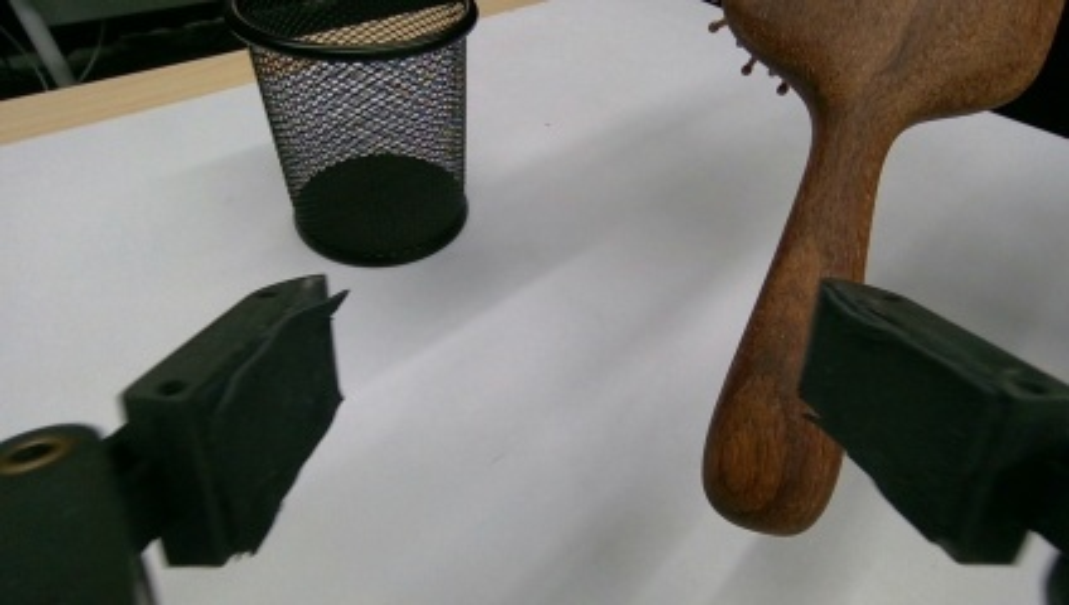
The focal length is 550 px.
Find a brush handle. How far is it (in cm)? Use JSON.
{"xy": [772, 460], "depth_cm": 11.9}
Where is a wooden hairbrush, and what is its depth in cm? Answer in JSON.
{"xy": [893, 64], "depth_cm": 12.9}
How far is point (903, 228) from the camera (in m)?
0.30
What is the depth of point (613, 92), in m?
0.38
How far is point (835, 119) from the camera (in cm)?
13.1
